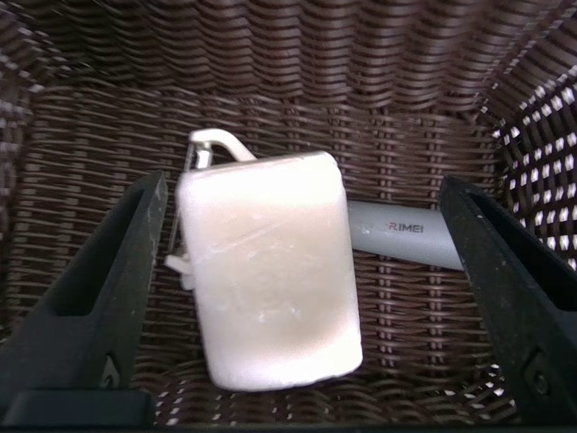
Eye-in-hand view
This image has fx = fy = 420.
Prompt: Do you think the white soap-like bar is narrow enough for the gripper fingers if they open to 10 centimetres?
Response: yes

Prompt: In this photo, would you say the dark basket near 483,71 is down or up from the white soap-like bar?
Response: up

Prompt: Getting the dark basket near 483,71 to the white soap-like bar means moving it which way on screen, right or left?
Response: left

